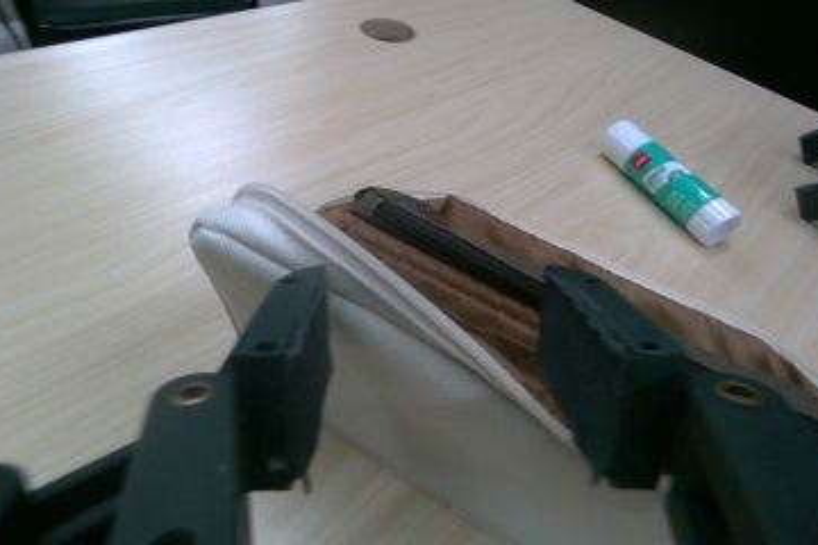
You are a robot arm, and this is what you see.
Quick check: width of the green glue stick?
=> 2.4cm
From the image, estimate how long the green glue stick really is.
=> 9.8cm
